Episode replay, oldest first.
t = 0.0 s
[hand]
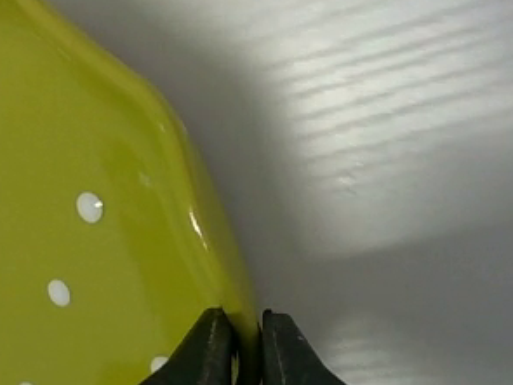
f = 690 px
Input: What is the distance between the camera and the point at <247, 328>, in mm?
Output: The point at <247, 328> sits about 140 millimetres away.
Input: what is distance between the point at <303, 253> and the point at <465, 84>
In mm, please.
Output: Just about 51 millimetres.
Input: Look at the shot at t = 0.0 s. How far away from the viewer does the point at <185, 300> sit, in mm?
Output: Depth: 158 millimetres.
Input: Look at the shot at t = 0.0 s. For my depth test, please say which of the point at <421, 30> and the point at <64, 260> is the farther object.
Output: The farther one is the point at <64, 260>.
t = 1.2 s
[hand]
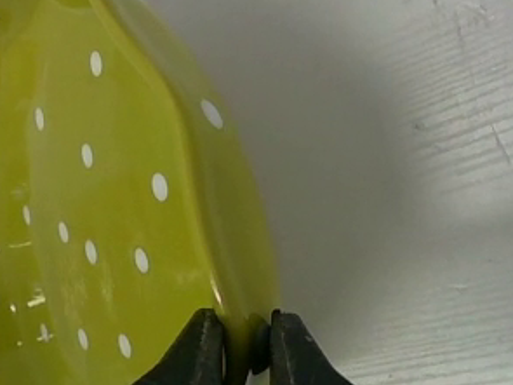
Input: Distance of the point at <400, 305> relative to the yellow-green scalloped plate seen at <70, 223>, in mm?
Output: It's about 117 millimetres.
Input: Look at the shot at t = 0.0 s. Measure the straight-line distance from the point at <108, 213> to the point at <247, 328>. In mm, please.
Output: About 46 millimetres apart.
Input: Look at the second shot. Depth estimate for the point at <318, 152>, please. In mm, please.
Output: The depth is 247 millimetres.
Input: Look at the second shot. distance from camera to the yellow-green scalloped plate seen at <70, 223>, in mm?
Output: Roughly 225 millimetres from the viewpoint.
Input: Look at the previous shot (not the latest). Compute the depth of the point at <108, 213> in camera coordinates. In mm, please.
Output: Close to 161 millimetres.
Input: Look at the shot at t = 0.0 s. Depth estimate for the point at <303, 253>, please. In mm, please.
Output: Somewhere near 159 millimetres.
